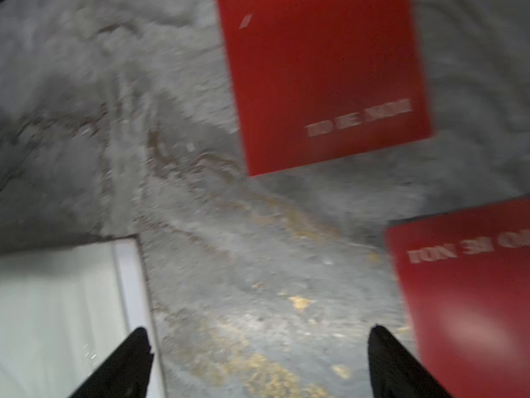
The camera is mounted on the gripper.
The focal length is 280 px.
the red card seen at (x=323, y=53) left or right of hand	right
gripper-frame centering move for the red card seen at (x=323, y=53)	right: 30 millimeters, then up: 79 millimeters
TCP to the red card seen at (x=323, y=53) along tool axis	92 millimeters
